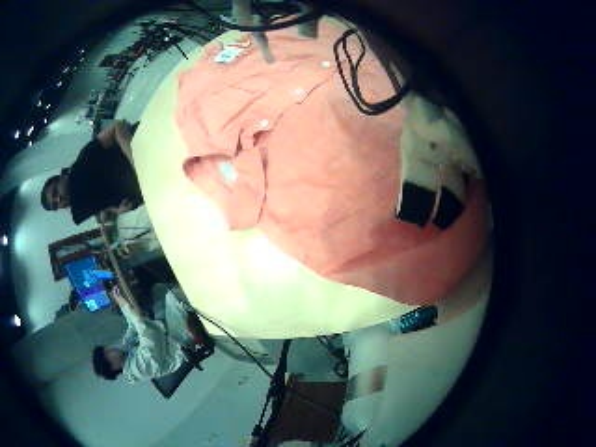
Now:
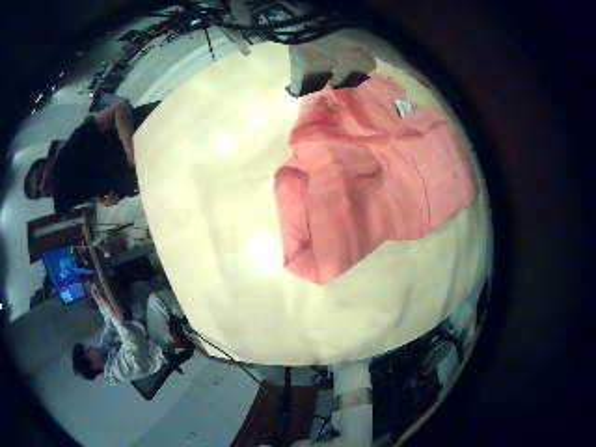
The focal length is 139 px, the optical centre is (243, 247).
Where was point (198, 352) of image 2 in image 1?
[224, 353]
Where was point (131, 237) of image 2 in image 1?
[151, 241]
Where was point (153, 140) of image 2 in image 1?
[145, 141]
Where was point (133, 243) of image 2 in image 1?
[153, 246]
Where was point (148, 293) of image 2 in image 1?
[165, 291]
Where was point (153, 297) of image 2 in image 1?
[171, 294]
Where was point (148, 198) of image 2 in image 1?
[145, 186]
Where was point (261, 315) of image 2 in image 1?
[241, 268]
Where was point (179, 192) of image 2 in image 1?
[164, 171]
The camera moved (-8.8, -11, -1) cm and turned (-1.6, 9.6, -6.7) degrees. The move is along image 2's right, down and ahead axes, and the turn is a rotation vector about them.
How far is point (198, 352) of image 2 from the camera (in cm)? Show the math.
In image 1: (224, 353)
Lens distortion: too large to triangulate
Depth by eye ≈ 176.9 cm
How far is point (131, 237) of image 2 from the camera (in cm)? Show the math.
In image 1: (151, 241)
Lens distortion: too large to triangulate
Depth by eye ≈ 169.4 cm
